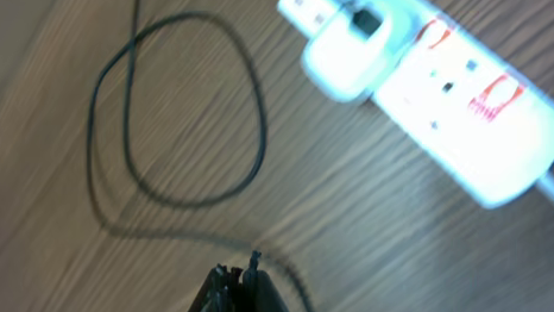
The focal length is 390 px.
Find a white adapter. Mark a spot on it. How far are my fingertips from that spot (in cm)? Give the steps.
Where the fingertips would meet: at (246, 289), depth ≈ 9.5 cm
White adapter: at (389, 52), depth ≈ 22.8 cm
Forward = object depth - fingertip depth = 22.8 - 9.5 = 13.3 cm
Right of the fingertips ≈ 8.4 cm
Down from the fingertips ≈ -9.0 cm
Straight-line distance = √(forward² + right² + down²) = √(13.3² + 8.4² + (-9.0)²) = 18.1 cm
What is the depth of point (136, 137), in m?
0.397
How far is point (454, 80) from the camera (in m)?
0.235
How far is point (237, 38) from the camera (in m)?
0.342
